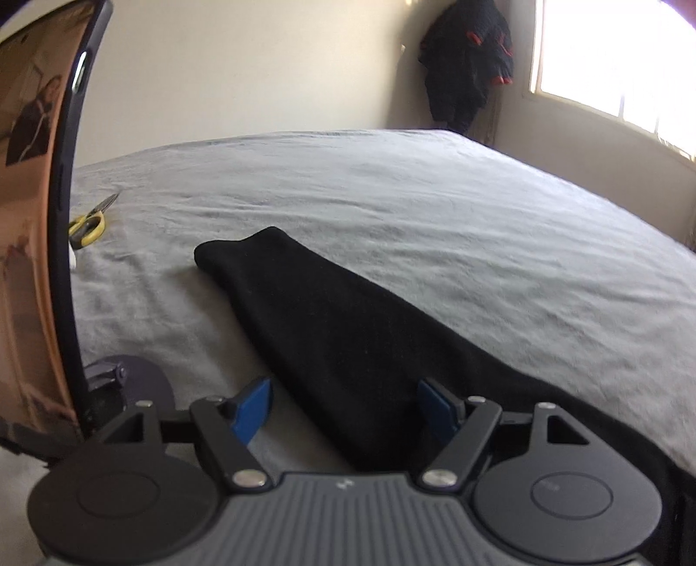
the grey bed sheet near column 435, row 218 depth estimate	37.2 cm
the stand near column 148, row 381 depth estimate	14.8 cm
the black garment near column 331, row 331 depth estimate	18.0 cm
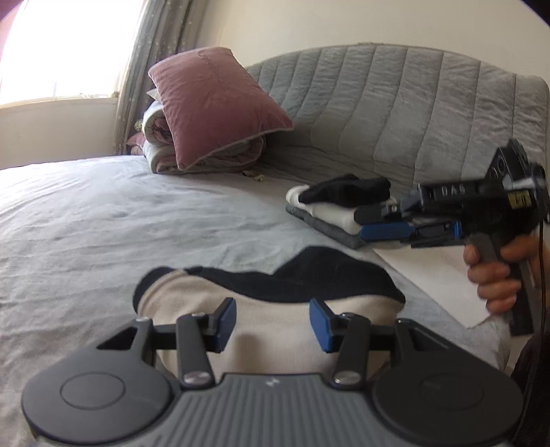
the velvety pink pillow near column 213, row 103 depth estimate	73.3 cm
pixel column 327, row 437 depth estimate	4.1 cm
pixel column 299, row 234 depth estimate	48.4 cm
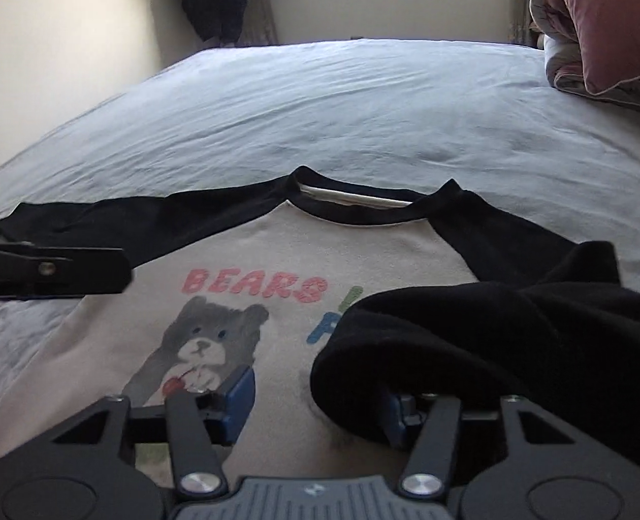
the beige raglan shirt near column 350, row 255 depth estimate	27.3 cm
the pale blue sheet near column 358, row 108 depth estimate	55.8 cm
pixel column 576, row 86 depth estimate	56.9 cm
